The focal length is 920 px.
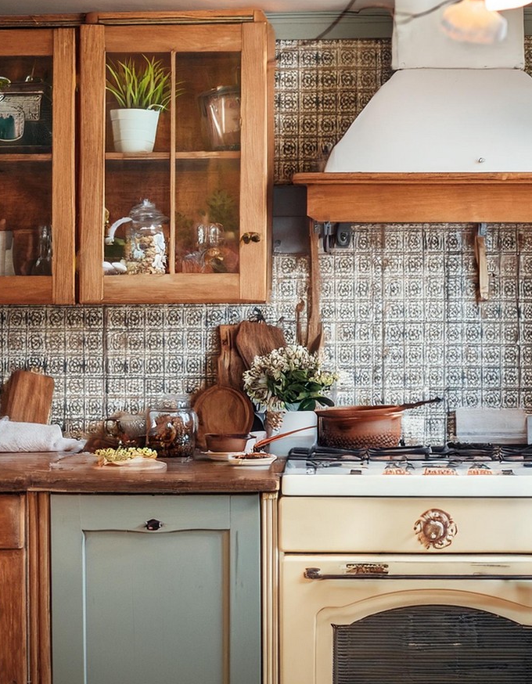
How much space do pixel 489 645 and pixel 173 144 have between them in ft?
5.30

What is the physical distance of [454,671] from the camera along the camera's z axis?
2.20 meters

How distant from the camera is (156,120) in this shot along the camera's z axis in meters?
2.69

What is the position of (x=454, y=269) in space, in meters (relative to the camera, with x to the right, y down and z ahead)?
(0.60, -0.23, 2.90)

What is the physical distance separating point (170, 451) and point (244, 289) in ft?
1.68

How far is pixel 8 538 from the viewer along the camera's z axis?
7.39 feet

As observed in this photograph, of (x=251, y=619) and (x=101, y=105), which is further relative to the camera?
(x=101, y=105)

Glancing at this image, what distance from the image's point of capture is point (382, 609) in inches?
87.2

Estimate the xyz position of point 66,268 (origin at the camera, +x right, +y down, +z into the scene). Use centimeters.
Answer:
(-58, -21, 268)

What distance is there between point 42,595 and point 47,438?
660mm

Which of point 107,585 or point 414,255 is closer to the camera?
point 107,585

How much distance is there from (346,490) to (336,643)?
378 mm

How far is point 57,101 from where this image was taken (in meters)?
2.69

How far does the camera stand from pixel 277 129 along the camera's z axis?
293 cm

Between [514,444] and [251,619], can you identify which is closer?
[251,619]

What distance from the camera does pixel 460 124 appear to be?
2560 millimetres

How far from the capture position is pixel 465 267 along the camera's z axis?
2.89 metres

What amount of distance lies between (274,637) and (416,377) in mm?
1006

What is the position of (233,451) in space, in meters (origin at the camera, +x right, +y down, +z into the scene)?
(-0.09, 0.30, 2.52)

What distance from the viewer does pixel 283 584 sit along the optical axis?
223 cm

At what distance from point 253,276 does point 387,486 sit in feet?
2.51
